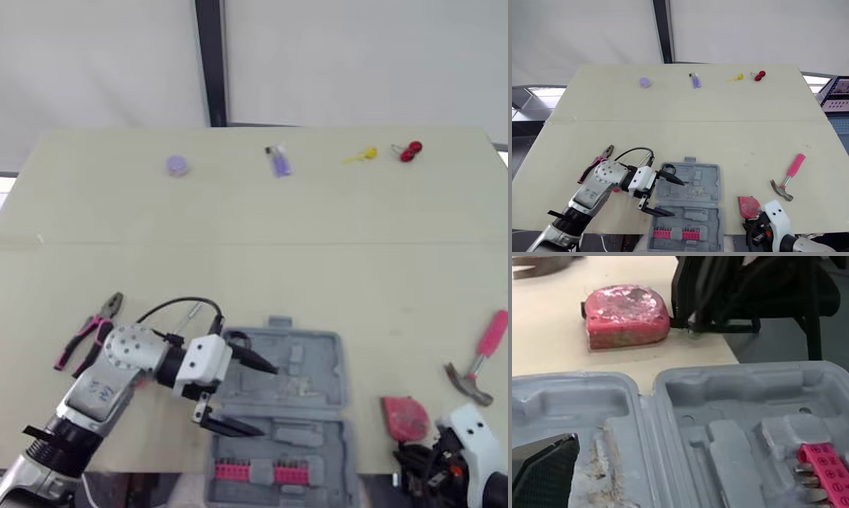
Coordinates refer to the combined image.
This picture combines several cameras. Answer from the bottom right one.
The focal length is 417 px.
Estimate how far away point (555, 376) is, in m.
0.229
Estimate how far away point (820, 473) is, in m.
0.207
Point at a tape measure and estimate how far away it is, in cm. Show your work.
Pixel: (627, 314)
Edge pixels: (585, 320), (667, 310)
Apparent size = √((667 − 585)² + (320 − 310)²) = 83 px
Real size ≈ 5.8 cm
Depth = focal length × real size ÷ apparent size = 417 × 5.8 ÷ 83 = 29.1 cm
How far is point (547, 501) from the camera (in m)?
0.081
